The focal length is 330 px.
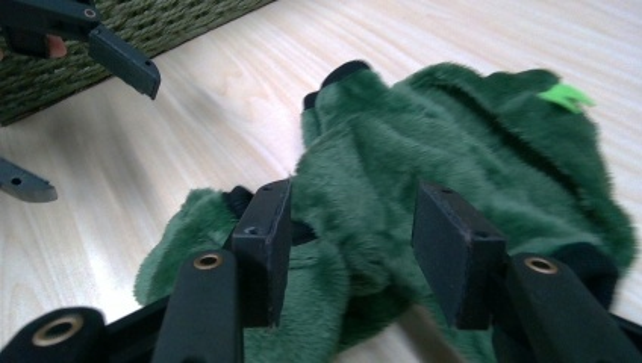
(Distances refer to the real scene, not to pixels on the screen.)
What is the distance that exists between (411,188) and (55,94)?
11.85 inches

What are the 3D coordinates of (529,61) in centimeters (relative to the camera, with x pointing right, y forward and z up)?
(15.5, 24.2, 8.9)

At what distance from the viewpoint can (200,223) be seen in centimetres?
11.9

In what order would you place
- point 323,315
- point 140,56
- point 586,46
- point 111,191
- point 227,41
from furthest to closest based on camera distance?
point 227,41
point 586,46
point 111,191
point 140,56
point 323,315

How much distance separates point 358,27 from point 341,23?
1.7 cm

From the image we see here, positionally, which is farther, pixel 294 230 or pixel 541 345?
pixel 294 230

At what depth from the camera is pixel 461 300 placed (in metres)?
0.07

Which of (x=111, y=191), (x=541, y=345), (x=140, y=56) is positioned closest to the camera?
(x=541, y=345)

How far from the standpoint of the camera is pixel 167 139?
239 millimetres

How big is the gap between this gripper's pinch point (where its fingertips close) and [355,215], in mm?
26

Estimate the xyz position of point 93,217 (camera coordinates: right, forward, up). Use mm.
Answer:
(-145, 209, -23)

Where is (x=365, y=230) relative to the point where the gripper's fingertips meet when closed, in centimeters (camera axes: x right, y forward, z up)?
(1.0, 2.3, -1.4)

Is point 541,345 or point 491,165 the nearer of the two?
point 541,345

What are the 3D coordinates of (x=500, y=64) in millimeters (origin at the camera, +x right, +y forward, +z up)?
(134, 243, 87)

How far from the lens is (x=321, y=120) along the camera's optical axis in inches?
7.41

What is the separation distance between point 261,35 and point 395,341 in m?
0.27

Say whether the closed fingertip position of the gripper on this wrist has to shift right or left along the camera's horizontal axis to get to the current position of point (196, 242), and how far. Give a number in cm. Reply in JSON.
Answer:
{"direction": "left", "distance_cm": 5.4}

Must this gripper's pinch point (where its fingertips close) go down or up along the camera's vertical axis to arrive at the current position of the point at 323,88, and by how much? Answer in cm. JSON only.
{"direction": "up", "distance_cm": 6.2}

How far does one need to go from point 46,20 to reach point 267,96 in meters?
0.13

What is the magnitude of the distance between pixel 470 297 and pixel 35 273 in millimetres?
235

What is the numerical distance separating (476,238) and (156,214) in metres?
0.19

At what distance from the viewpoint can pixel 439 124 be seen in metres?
0.17

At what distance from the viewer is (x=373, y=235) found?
0.446 ft

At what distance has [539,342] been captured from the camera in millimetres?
51

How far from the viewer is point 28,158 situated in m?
0.25

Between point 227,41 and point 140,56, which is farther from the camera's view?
point 227,41

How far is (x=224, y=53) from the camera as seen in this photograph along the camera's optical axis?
11.42 inches
